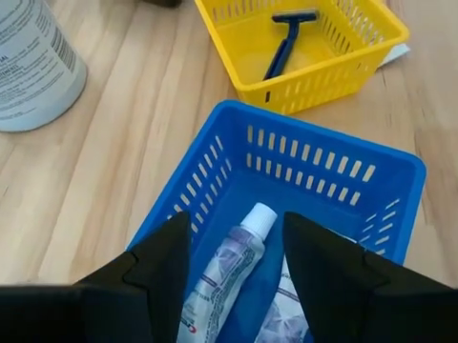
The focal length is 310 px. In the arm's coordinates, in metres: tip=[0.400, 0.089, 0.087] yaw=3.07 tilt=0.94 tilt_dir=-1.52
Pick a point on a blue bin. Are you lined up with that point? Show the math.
Blue bin: at (266, 158)
Where the gripper would land if lowered straight down: (253, 287)
Offset right in the picture ≈ 0.016 m
Offset up in the picture ≈ 0.074 m
Picture right, in the arm's axes = (cos(yaw), sin(yaw)) = (cos(3.07), sin(3.07)) = (-0.997, 0.072)
Picture up, in the arm's axes = (-sin(yaw), cos(yaw)) = (-0.072, -0.997)
Move = offset right × picture right + offset up × picture up = 0.016 × (-0.997, 0.072) + 0.074 × (-0.072, -0.997) = (-0.021, -0.073) m
New position = tip + move = (0.400, 0.089) + (-0.021, -0.073) = (0.379, 0.016) m
Length of the move = √((-0.021)² + (-0.073)²) = 0.076 m
Lined up (within 0.02 m)? 0.076 ≥ 0.02, so no
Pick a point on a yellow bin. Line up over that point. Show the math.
Yellow bin: at (344, 43)
Where the gripper would land if lowered straight down: (253, 287)
Offset right in the picture ≈ 0.088 m
Offset up in the picture ≈ 0.174 m
Picture right, in the arm's axes = (cos(yaw), sin(yaw)) = (cos(3.07), sin(3.07)) = (-0.997, 0.072)
Picture up, in the arm's axes = (-sin(yaw), cos(yaw)) = (-0.072, -0.997)
Move = offset right × picture right + offset up × picture up = 0.088 × (-0.997, 0.072) + 0.174 × (-0.072, -0.997) = (-0.100, -0.167) m
New position = tip + move = (0.400, 0.089) + (-0.100, -0.167) = (0.300, -0.078) m
Length of the move = √((-0.100)² + (-0.167)²) = 0.195 m
Lined up already (within 0.02 m)? 0.195 ≥ 0.02, so no
